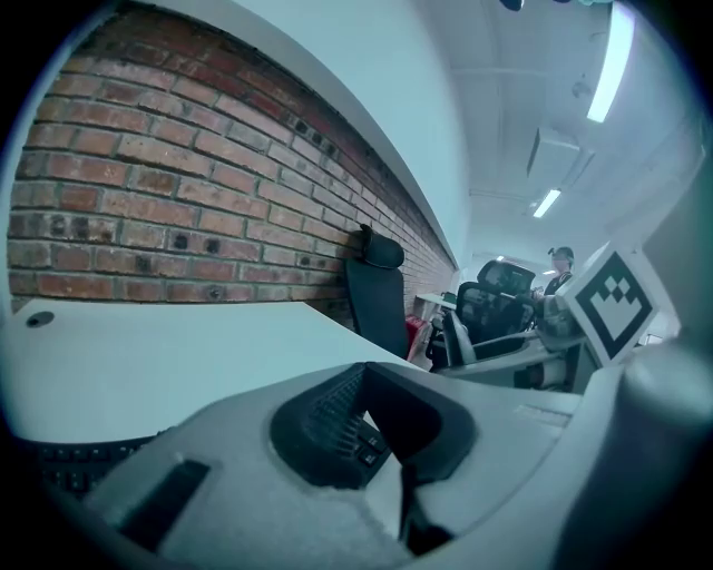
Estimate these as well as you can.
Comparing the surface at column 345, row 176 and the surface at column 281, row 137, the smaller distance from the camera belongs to the surface at column 281, row 137.
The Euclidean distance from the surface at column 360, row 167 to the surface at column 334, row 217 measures 0.263 m.
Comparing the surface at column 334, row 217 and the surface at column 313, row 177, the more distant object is the surface at column 334, row 217.
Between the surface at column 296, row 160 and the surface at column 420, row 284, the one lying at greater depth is the surface at column 420, row 284.
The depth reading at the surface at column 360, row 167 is 0.635 m.
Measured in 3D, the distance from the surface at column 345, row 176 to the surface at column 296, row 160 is 0.221 m.
